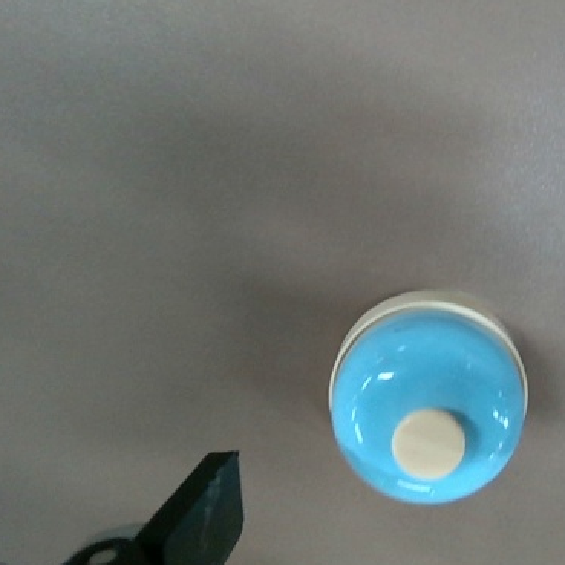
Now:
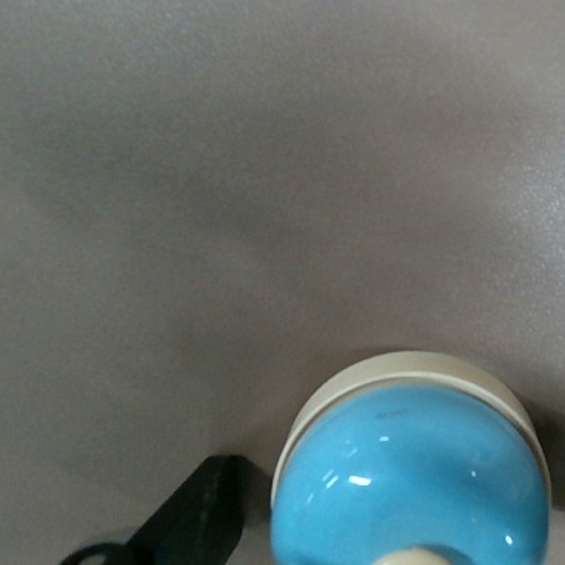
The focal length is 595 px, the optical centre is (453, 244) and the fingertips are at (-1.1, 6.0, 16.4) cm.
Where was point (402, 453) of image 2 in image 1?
[414, 353]
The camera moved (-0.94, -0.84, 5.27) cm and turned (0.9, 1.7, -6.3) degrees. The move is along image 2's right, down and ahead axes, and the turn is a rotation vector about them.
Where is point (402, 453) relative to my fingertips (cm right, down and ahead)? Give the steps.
Same point in image 1: (414, 353)
Lens distortion: small
Without the rotation = (414, 353) rotated by (-0.9, -1.7, 6.3) degrees = (384, 357)
Disparity in y = 357 - 453 = -96 px
Pixels from centre = 357 - 244 = 113 px
Depth = (focal length * move down - pixels from centre * move ahead) / disparity = (595 * (-0.84) - 113 * 5.27) / (-96) = (-499.8 - 595.51) / (-96) = -1095.31 / (-96) = 11.4 cm
Right of the camera = (x - centre x) * depth / focal length = (402 - 453) * 11.4 / 595 = -1.0 cm
Down from the camera = (y - centre y) * depth / focal length = (453 - 244) * 11.4 / 595 = 4.0 cm
From the fingertips = (right, down, depth) - fingertips = (-1.0, 4.0, 11.4) - (-1.1, 6.0, 16.4) = (0.1, -2.0, -5.0) cm
If I closed now, would that point be between the fingertips? no
